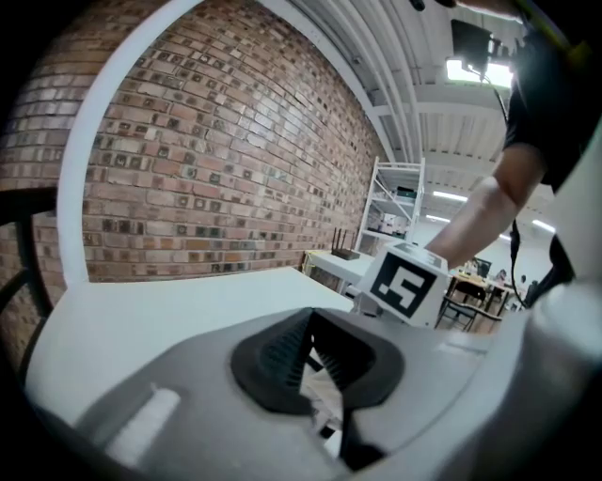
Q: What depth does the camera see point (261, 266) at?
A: I'd say 852 millimeters.
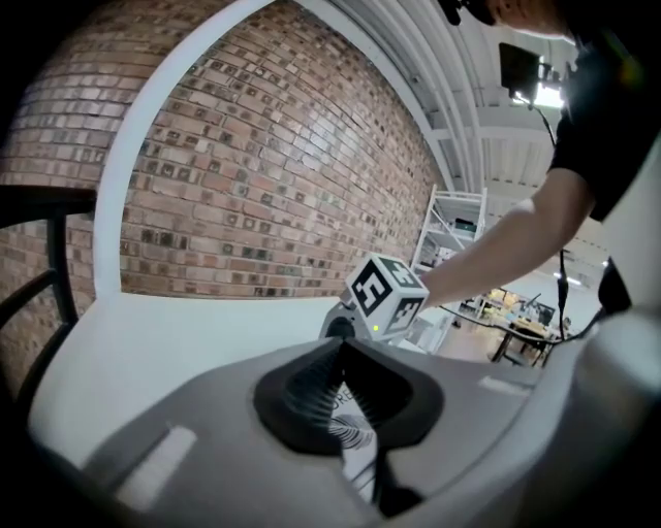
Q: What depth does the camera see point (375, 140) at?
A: I'd say 909 millimeters.
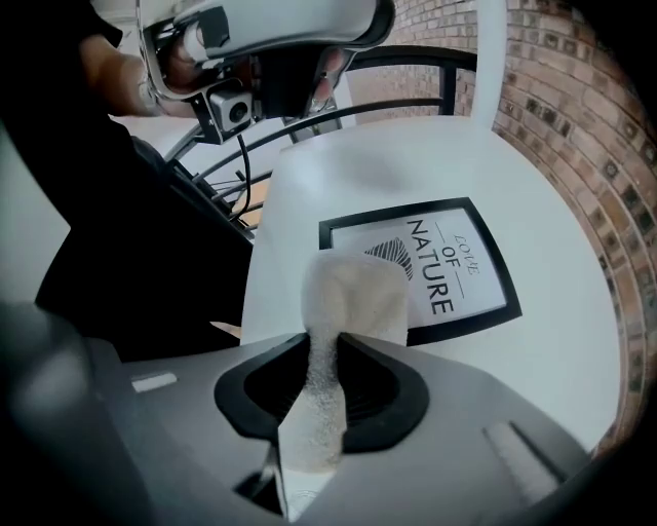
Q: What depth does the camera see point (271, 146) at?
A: I'd say 2472 millimeters.
